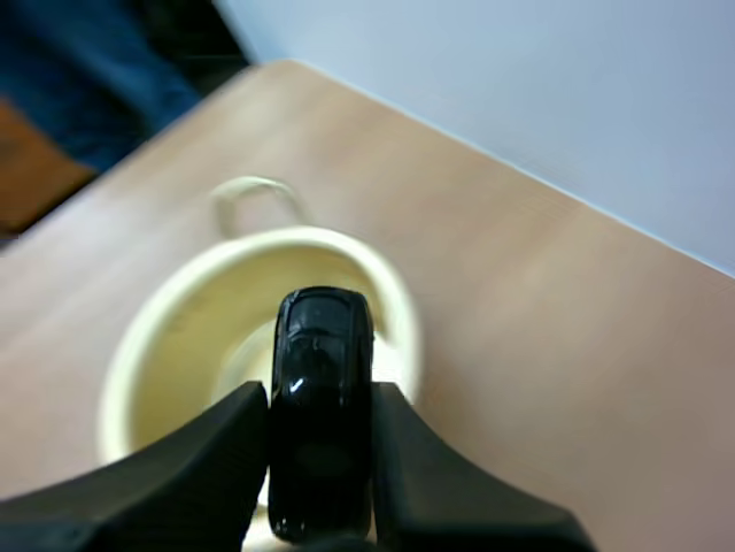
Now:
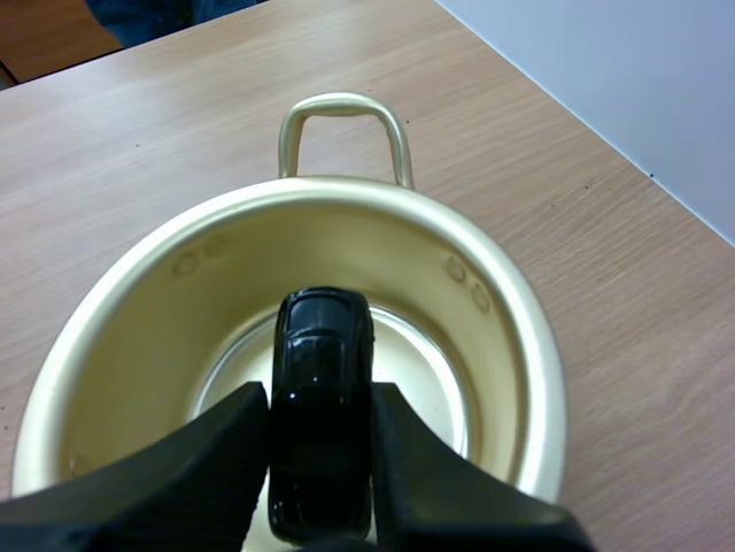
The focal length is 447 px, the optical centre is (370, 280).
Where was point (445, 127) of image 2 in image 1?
[354, 166]
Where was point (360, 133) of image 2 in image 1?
[292, 191]
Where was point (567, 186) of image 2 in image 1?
[450, 184]
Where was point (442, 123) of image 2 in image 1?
[351, 164]
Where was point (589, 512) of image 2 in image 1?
[501, 405]
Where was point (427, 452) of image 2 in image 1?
on the gripper
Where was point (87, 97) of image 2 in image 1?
[83, 225]
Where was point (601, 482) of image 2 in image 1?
[505, 383]
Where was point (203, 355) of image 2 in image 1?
[214, 381]
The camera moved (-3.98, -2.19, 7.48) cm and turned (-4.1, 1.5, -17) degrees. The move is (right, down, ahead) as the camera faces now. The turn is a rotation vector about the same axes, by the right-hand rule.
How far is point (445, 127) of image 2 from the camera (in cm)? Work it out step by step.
In image 1: (354, 166)
Lens distortion: small
Without the rotation = (354, 166) rotated by (4.1, -1.5, 17) degrees = (382, 130)
Parallax in x = 382 - 445 = -63 px
Pixels from centre = 382 - 370 = 12 px
Depth = (focal length * move right - pixels from centre * move ahead) / parallax = (447 * (-3.98) - 12 * 7.48) / (-63) = (-1779.06 - 89.76) / (-63) = -1868.82 / (-63) = 29.7 cm
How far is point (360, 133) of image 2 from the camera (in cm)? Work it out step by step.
In image 1: (292, 191)
Lens distortion: small
Without the rotation = (292, 191) rotated by (4.1, -1.5, 17) degrees = (313, 136)
Parallax in x = 313 - 360 = -47 px
Pixels from centre = 313 - 370 = -57 px
Depth = (focal length * move right - pixels from centre * move ahead) / parallax = (447 * (-3.98) - (-57) * 7.48) / (-47) = (-1779.06 - (-426.36)) / (-47) = -1352.7 / (-47) = 28.8 cm
